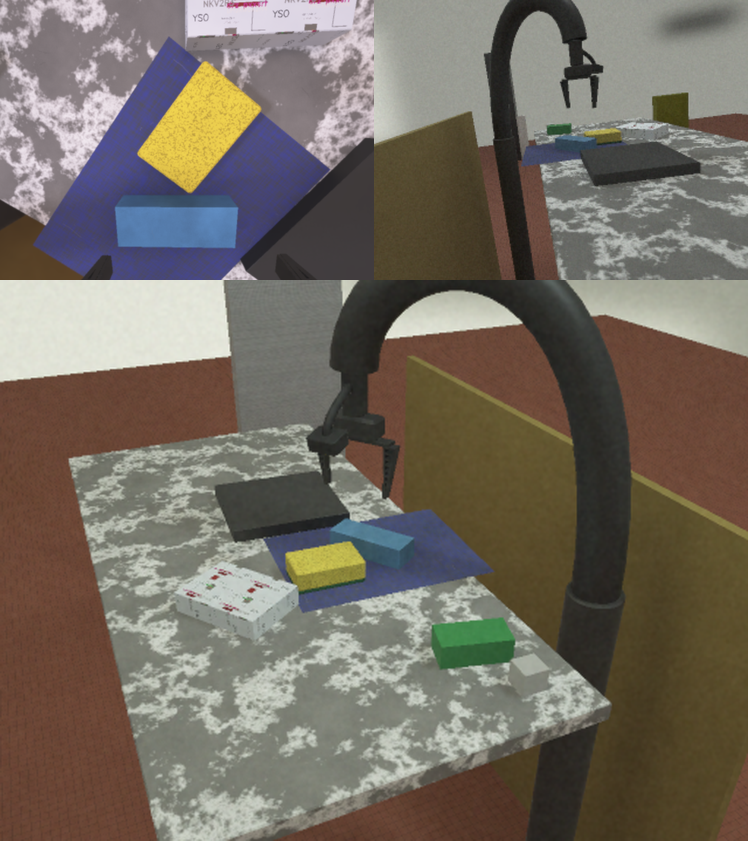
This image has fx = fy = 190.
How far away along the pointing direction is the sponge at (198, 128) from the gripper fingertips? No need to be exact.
4 in
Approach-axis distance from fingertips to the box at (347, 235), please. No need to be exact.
4 in
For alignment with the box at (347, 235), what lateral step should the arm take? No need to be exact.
8 in to the right
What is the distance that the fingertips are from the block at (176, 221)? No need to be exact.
4 in
